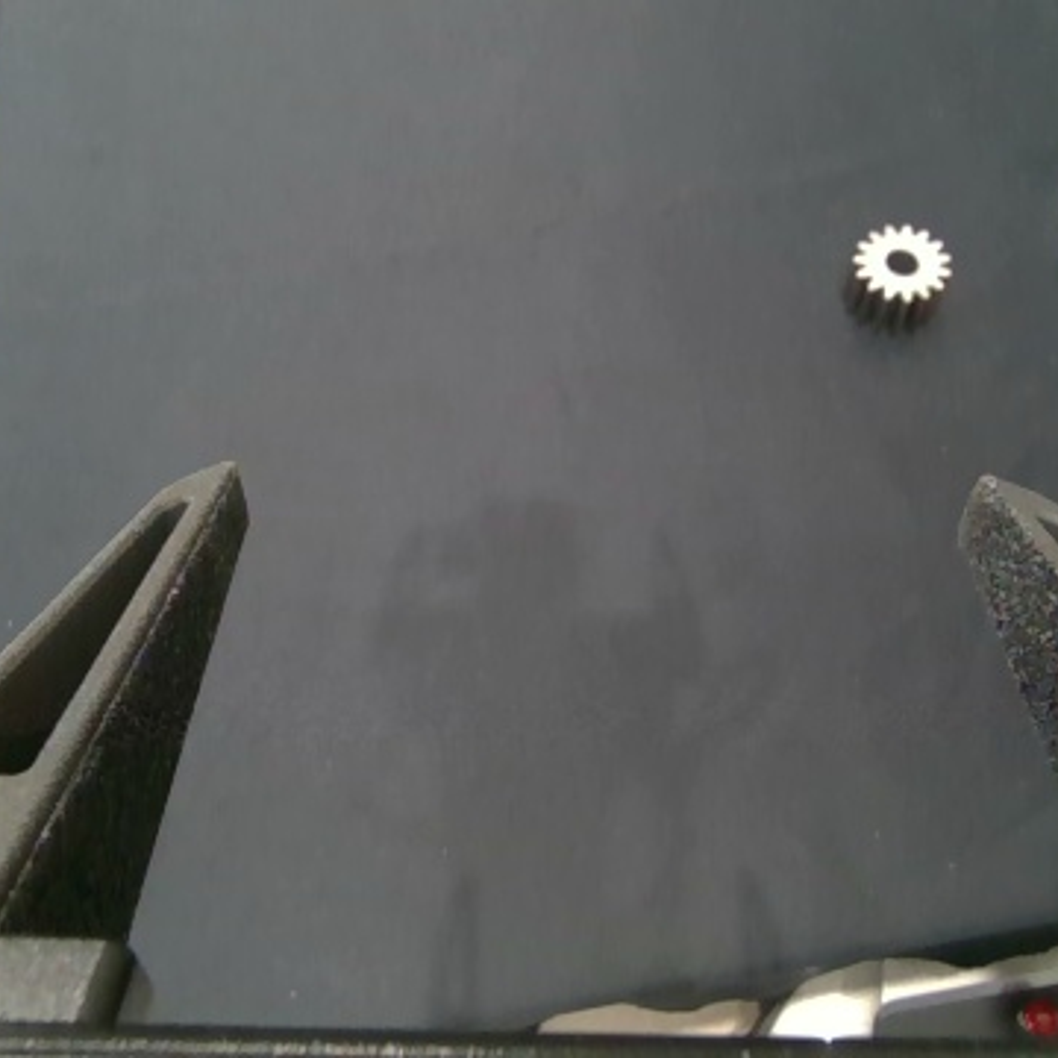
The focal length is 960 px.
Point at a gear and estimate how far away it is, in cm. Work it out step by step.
Location: (900, 263)
Endpoints: (882, 327), (914, 229)
Size in pixels = √((914 − 882)² + (327 − 229)²) = 103 px
Real size ≈ 4.6 cm
Depth = focal length × real size / size in pixels = 960 × 4.6 / 103 = 42.9 cm
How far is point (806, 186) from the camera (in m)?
0.480
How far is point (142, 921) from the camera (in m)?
0.364
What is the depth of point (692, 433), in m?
0.429
